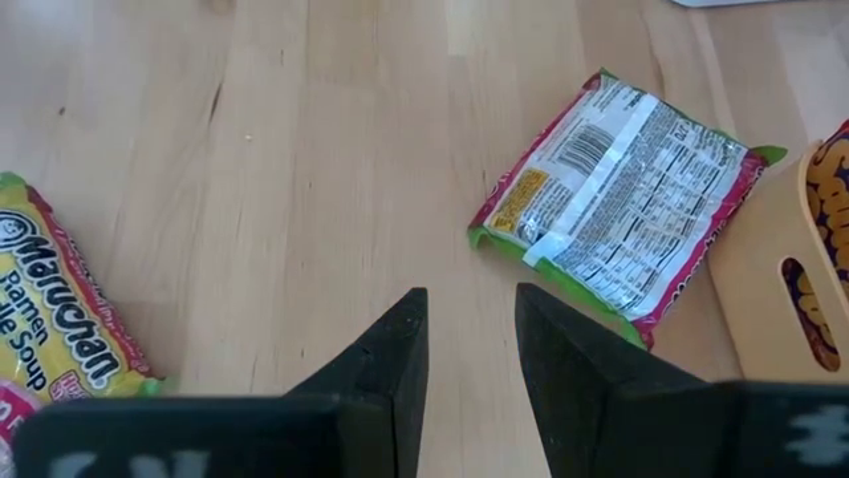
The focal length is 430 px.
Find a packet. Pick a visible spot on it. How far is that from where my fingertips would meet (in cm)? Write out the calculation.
Where the fingertips would meet: at (465, 311), depth: about 10.9 cm
Packet: at (617, 198), depth: about 22.0 cm
Forward = object depth - fingertip depth = 22.0 - 10.9 = 11.1 cm
Right of the fingertips: about 8.9 cm
Down from the fingertips: about -3.9 cm
Straight-line distance = sqrt(forward^2 + right^2 + down^2) = sqrt(11.1^2 + 8.9^2 + (-3.9)^2) = 14.8 cm
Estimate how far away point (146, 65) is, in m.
0.267
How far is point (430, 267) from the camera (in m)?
0.239
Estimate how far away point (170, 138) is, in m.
0.253
